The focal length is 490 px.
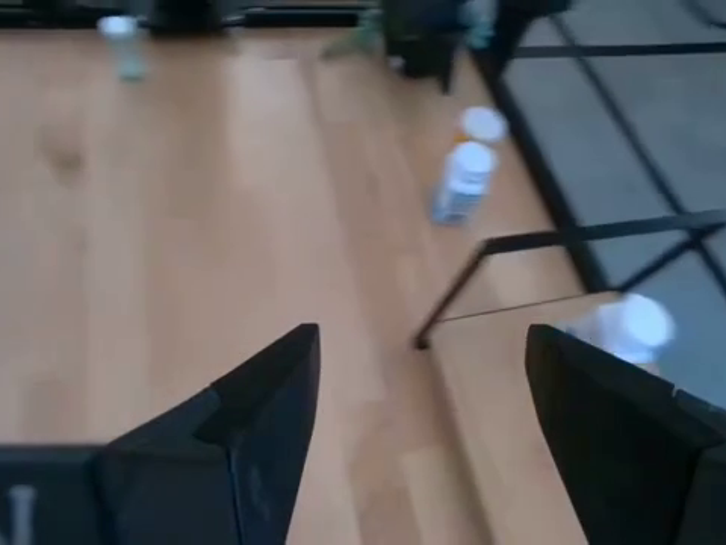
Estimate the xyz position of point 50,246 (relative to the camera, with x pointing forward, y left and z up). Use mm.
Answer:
(440, 280, 24)

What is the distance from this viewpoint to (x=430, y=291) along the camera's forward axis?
484 millimetres

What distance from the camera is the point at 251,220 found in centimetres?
48.8

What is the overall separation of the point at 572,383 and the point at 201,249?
426 millimetres

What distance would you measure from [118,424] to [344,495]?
184 mm

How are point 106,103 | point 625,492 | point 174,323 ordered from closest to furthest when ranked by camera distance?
point 625,492 < point 174,323 < point 106,103

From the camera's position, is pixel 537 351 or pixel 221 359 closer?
pixel 537 351

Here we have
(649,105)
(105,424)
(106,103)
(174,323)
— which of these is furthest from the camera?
(649,105)

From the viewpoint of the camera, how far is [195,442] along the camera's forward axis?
0.198 feet

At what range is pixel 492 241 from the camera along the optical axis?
11.83 inches

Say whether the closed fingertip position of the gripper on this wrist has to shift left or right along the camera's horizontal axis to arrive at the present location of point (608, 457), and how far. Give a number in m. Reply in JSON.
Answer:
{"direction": "right", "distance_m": 0.026}

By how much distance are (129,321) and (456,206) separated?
0.32 metres

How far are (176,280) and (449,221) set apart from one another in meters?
0.28

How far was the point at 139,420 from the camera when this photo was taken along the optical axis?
1.264ft

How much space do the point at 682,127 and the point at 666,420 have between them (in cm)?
240.0

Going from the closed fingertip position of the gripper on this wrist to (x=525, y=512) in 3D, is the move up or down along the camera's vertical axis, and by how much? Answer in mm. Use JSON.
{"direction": "down", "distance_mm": 159}

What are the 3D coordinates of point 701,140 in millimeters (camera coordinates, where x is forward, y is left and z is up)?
(1973, -1399, 547)

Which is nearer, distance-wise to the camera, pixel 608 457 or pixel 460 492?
pixel 608 457

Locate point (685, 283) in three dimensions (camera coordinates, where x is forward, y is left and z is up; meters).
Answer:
(1.601, -1.081, -0.038)

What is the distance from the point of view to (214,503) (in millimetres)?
59

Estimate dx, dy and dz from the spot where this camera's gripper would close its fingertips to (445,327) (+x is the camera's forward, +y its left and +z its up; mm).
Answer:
(309, -59, -29)

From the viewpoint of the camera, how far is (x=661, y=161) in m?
1.87

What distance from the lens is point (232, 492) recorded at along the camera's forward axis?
0.06m

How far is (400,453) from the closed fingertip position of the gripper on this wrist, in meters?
0.33

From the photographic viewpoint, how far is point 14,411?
0.37m

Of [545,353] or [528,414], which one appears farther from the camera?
[528,414]

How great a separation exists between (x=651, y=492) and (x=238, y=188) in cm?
48.3
